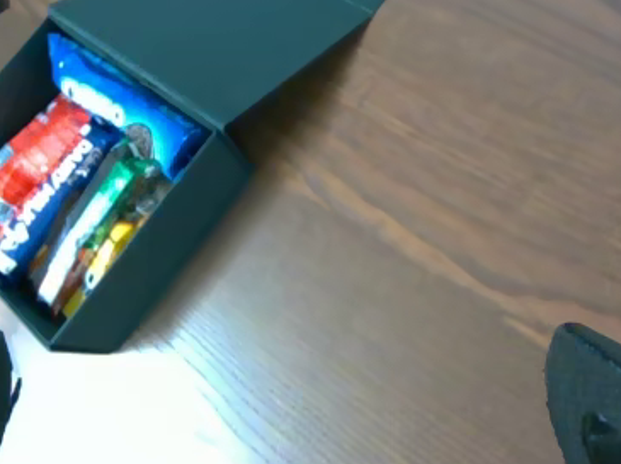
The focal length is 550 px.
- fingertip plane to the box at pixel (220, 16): 38.9 centimetres.
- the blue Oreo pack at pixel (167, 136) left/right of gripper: Left.
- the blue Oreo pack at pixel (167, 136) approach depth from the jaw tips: 28.2 centimetres.
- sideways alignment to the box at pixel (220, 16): 4.4 centimetres left.
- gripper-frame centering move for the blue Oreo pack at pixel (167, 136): 7.3 centimetres left and 6.8 centimetres down.
